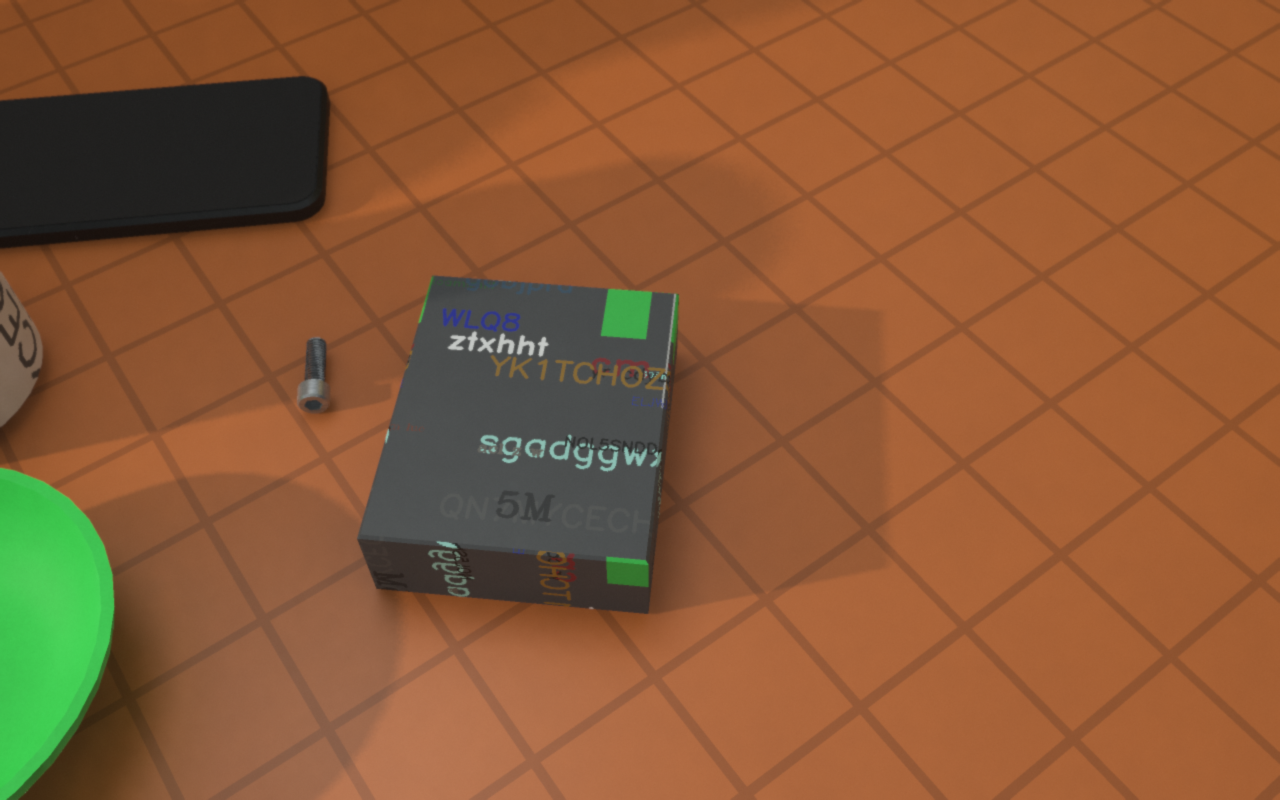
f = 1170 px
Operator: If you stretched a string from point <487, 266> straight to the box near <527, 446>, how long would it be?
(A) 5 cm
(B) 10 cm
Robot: (B)
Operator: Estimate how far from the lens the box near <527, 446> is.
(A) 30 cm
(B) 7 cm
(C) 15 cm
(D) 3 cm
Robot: (A)
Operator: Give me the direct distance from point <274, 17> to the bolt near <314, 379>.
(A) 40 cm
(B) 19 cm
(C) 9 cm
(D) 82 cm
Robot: (B)
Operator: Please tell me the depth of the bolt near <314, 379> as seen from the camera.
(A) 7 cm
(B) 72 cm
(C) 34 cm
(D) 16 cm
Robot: (C)
